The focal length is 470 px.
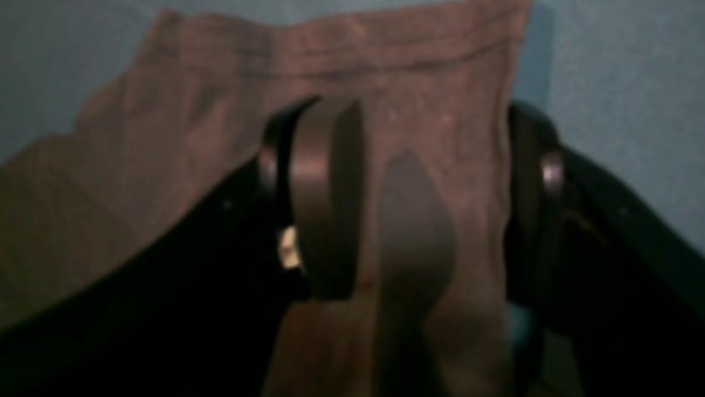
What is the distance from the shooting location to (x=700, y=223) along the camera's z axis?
3.24 inches

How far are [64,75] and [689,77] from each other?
0.944ft

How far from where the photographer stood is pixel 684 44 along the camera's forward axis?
7.7cm

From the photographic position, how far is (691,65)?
3.05 inches

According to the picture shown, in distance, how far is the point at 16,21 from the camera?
0.307 m

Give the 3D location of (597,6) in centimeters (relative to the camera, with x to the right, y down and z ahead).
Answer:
(4.9, -3.8, 8.6)

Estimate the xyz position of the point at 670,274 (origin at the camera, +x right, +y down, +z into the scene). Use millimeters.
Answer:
(42, 10, 58)

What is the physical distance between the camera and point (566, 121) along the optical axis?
94 millimetres

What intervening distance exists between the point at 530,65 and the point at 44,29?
283 millimetres

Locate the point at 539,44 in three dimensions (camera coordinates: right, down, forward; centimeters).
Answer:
(4.0, -3.3, 9.4)

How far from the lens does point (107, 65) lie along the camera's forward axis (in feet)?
0.764

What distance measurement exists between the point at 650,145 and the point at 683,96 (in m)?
0.011

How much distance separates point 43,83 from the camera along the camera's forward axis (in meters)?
0.288

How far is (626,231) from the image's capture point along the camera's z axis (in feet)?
0.215

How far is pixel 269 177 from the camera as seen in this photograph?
86 mm
